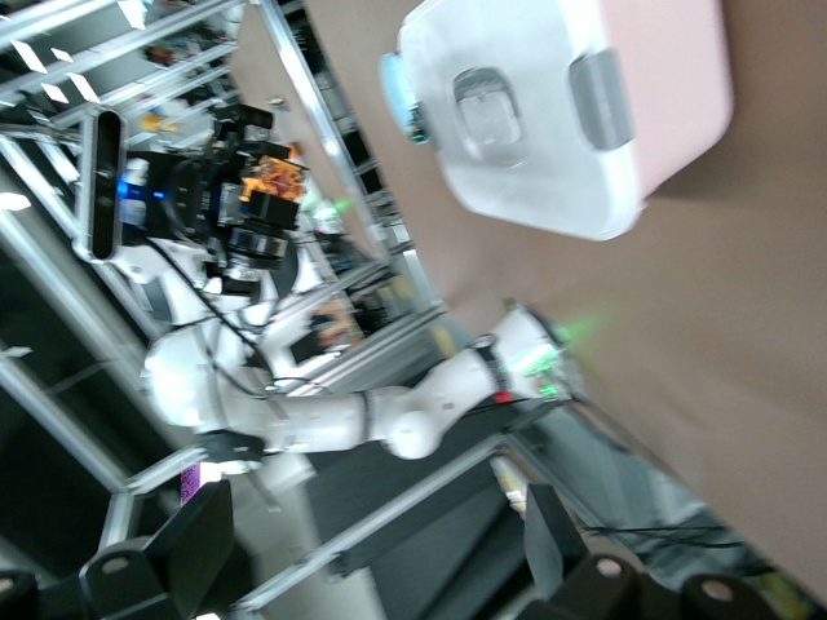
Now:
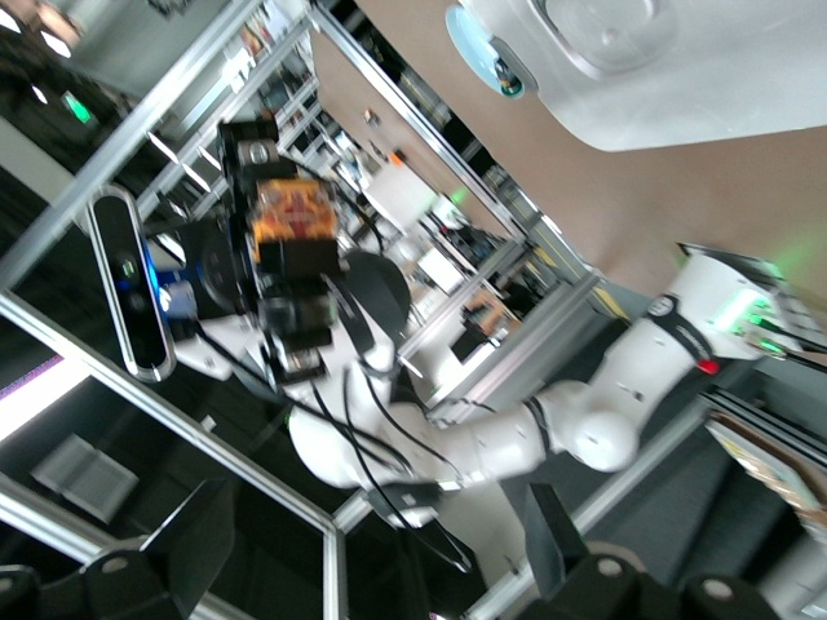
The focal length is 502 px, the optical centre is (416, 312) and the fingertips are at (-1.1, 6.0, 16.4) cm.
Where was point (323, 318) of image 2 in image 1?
[275, 252]
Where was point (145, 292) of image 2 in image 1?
[113, 195]
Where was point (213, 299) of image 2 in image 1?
[171, 218]
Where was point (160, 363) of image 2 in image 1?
[105, 256]
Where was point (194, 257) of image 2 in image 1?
[156, 183]
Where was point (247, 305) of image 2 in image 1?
[207, 229]
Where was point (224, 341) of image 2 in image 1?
[169, 252]
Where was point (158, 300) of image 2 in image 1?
[119, 205]
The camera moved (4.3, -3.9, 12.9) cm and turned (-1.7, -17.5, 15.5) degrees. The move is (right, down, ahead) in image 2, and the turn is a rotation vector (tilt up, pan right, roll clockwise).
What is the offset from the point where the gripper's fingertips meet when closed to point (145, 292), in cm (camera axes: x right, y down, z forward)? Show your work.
Match in image 1: (113, 195)
Lens distortion: small
With the camera's turn undone = (113, 195) rotated by (1.7, 17.5, -15.5) degrees = (273, 251)
Disparity in x = 273 - 145 = 128 px
Pixels from centre = 273 - 416 = -143 px
Depth = (focal length * move right - pixels from centre * move ahead) / disparity = (502 * 4.3 - (-143) * 12.9) / 128 = (2158.6 - (-1844.7)) / 128 = 4003.3 / 128 = 31.3 cm
Right of the camera: about -17.1 cm
Down from the camera: about -1.2 cm
Offset = (right, down, depth) - fingertips = (-17.1, -1.2, 31.3) - (-1.1, 6.0, 16.4) = (-16.0, -7.2, 14.9) cm
Between the fingers? no
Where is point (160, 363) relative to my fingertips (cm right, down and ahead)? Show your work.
Match in image 1: (105, 256)
Lens distortion: small
With the camera's turn undone = (105, 256) rotated by (1.7, 17.5, -15.5) degrees = (282, 305)
Disparity in x = 282 - 160 = 122 px
Pixels from centre = 282 - 416 = -134 px
Depth = (focal length * move right - pixels from centre * move ahead) / disparity = (502 * 4.3 - (-134) * 12.9) / 122 = (2158.6 - (-1728.6)) / 122 = 3887.2 / 122 = 31.9 cm
Right of the camera = (x - centre x) * depth / focal length = (160 - 416) * 31.9 / 502 = -16.3 cm
Down from the camera = (y - centre y) * depth / focal length = (363 - 312) * 31.9 / 502 = 3.2 cm
Offset = (right, down, depth) - fingertips = (-16.3, 3.2, 31.9) - (-1.1, 6.0, 16.4) = (-15.2, -2.8, 15.5) cm
Between the fingers? no
